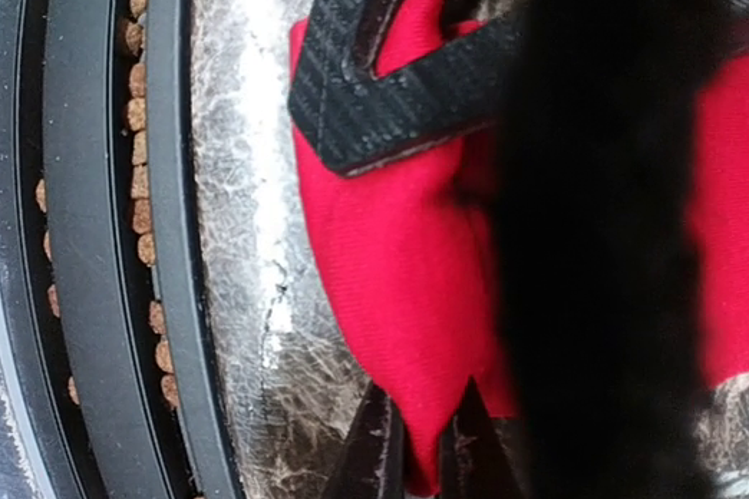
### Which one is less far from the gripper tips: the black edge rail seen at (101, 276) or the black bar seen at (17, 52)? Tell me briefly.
Nearer: the black edge rail

